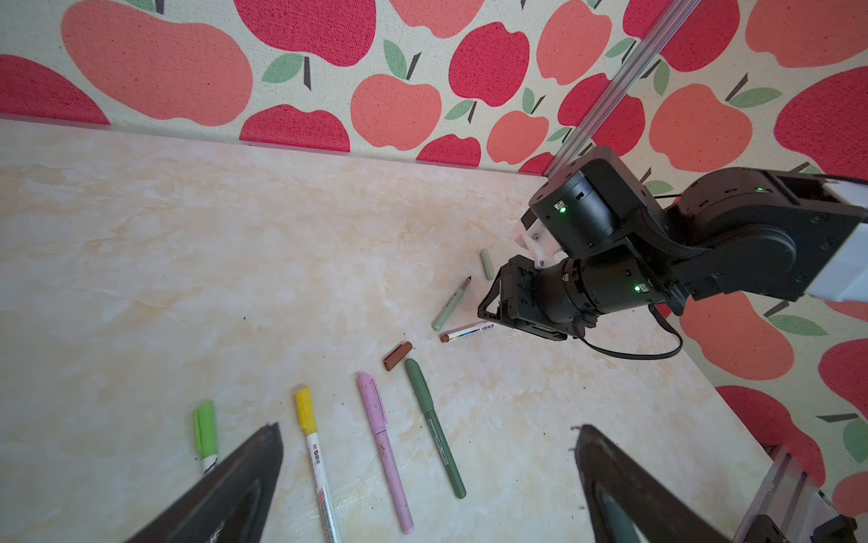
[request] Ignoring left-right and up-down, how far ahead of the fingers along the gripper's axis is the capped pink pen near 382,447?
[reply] About 13 cm.
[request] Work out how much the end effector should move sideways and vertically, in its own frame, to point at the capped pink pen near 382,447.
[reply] Left 4 cm, down 19 cm.
